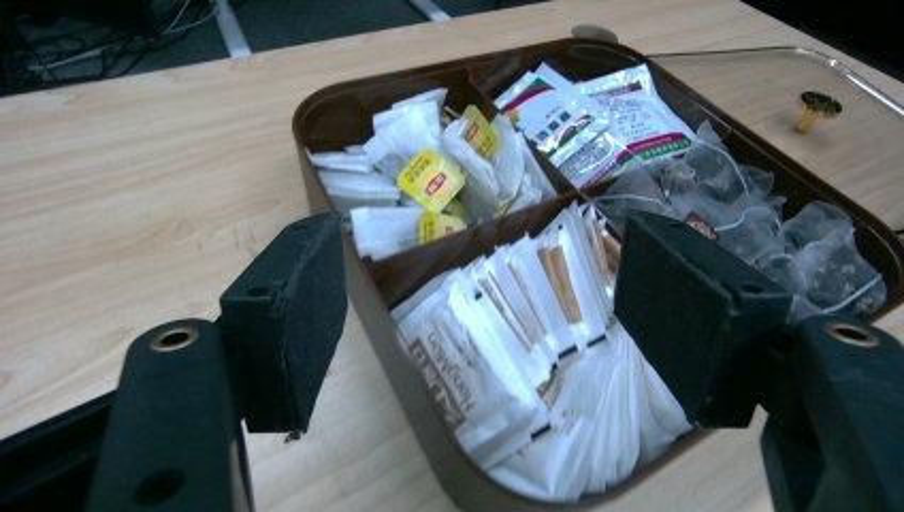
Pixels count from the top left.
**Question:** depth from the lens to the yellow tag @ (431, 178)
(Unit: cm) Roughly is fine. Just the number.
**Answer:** 26

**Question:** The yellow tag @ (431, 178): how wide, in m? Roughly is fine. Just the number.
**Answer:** 0.03

